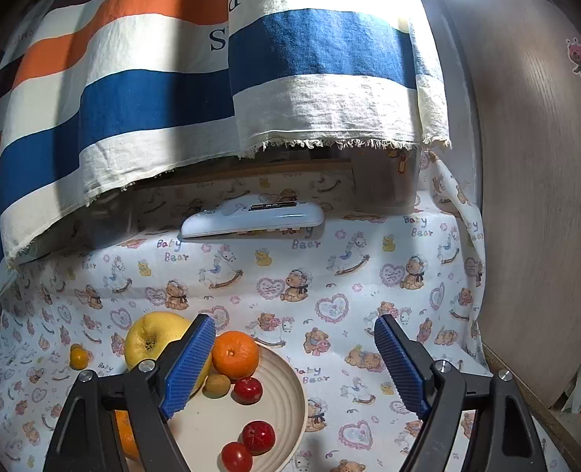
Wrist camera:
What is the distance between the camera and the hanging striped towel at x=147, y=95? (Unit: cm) about 16.7 centimeters
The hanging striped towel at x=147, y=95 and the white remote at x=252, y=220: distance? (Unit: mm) about 164 millimeters
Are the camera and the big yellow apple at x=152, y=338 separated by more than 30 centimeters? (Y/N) N
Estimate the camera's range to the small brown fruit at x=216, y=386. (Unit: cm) about 18.0 centimeters
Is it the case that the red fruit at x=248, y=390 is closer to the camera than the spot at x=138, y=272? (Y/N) Y
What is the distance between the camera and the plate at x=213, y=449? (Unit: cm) about 12.5 centimeters
